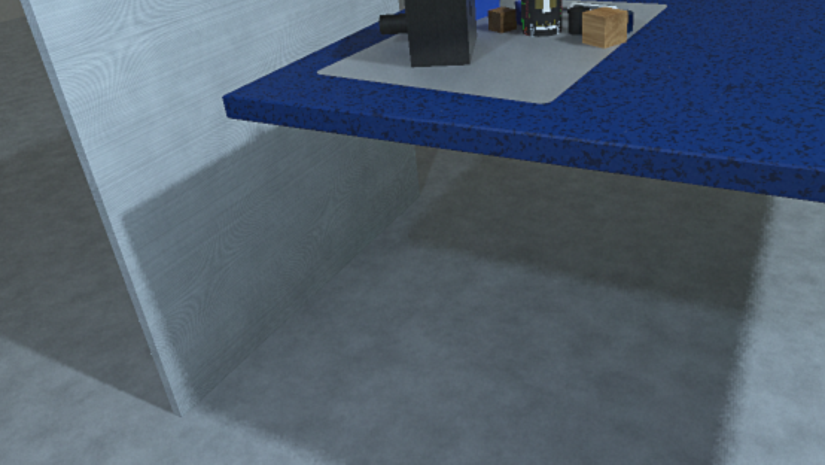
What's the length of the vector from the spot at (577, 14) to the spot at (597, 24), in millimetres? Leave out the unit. 62
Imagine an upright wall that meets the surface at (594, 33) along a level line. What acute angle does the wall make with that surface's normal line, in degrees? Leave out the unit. 90
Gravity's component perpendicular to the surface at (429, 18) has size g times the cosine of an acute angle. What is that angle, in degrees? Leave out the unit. 90
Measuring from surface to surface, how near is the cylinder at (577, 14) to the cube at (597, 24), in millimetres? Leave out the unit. 25
